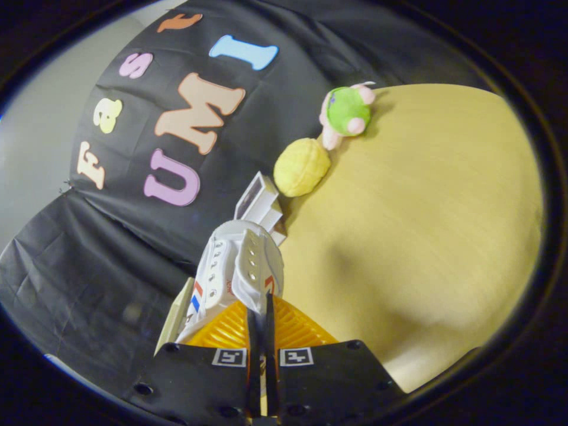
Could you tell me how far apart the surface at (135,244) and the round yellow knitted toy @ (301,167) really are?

112.4 centimetres.

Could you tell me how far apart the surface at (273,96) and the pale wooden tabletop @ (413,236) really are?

82.4 centimetres.

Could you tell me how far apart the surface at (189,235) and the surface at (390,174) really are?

111.2 centimetres.

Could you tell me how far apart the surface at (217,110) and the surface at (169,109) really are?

25.5 centimetres.

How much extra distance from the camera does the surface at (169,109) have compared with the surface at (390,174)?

41.2 centimetres.

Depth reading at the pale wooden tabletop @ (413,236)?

18.8 centimetres.

